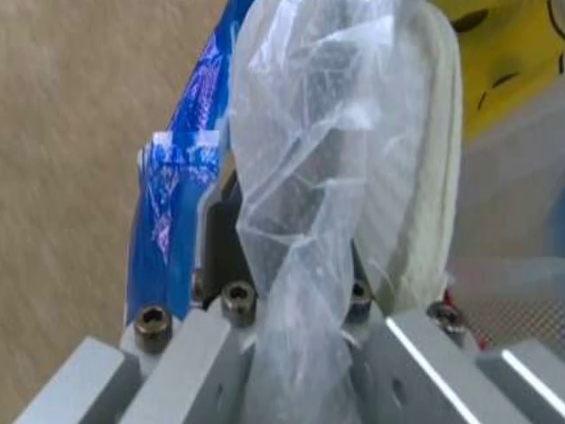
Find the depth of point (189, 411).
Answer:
Approximately 2.7 inches.
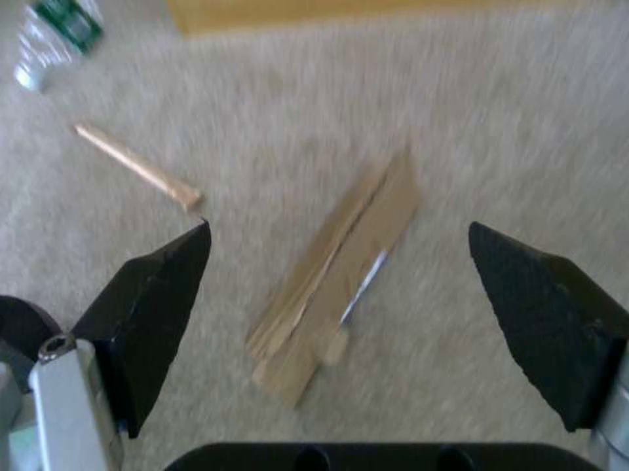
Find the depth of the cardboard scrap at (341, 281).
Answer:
Approximately 10.7 inches.
